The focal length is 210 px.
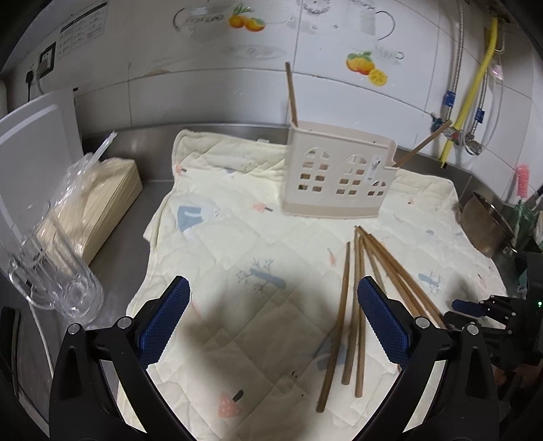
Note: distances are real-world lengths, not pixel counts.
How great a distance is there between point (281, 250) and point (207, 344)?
155mm

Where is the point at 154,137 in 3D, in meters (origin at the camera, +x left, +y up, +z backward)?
(0.232, 0.161, -0.339)

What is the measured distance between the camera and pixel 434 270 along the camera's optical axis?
10.57 inches

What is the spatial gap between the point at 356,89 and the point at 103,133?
549 millimetres

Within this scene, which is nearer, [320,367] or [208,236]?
[320,367]

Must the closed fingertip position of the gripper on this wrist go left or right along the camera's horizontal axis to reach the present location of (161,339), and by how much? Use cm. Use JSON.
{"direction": "left", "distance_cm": 4.6}

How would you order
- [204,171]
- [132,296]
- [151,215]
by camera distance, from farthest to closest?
[204,171], [151,215], [132,296]

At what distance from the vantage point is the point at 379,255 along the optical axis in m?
0.28

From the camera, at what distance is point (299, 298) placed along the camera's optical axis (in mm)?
225

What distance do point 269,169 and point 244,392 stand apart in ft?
1.15

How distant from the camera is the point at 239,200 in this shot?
0.35m

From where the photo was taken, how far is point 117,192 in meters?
0.28

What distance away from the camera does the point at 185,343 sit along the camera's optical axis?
0.537 ft

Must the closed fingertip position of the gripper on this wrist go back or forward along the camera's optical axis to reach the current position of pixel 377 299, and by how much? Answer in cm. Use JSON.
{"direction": "back", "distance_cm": 4.7}

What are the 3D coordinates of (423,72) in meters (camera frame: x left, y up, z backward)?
(-0.340, 0.333, -0.289)

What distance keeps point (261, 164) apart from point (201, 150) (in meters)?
0.11

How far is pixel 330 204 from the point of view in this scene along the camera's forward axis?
1.085ft

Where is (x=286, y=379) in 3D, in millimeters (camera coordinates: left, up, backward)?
(-12, -148, -152)

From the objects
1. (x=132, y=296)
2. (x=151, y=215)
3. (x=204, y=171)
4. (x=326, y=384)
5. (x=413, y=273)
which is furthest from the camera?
(x=204, y=171)

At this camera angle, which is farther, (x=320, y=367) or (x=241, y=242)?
(x=241, y=242)

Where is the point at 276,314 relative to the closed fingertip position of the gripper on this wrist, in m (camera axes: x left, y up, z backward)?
(-0.003, -0.066, -0.076)

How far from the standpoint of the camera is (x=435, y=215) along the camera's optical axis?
407 millimetres

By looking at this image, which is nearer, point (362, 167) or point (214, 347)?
point (214, 347)

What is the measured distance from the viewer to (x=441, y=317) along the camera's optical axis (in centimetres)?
19.9

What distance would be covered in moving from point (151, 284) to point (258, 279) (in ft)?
0.42

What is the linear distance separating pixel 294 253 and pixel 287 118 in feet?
0.86

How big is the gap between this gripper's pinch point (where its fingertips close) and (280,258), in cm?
13.9
